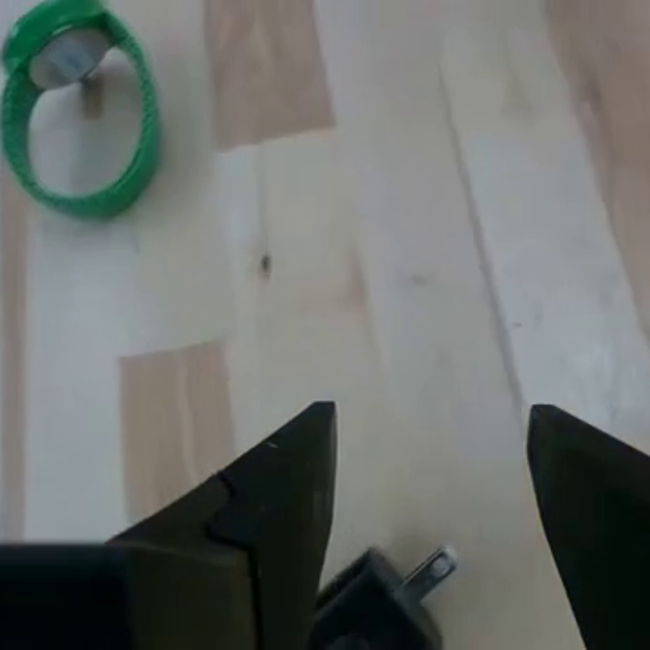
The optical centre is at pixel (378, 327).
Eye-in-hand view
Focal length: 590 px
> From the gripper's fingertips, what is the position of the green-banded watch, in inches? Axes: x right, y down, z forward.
-4.8, -4.7, 3.8
